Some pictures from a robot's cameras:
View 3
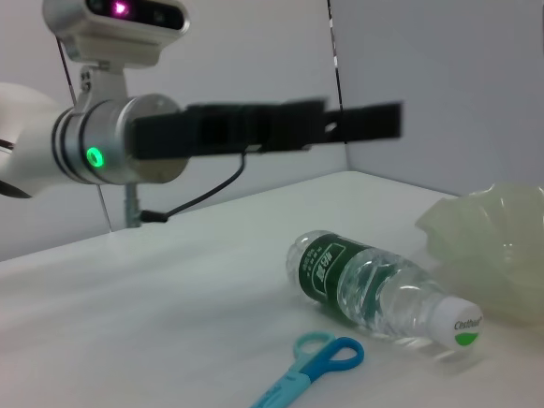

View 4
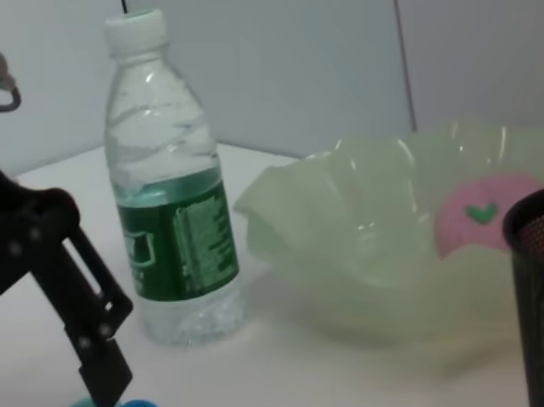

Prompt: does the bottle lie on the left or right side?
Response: left

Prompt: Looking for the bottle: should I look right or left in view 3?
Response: right

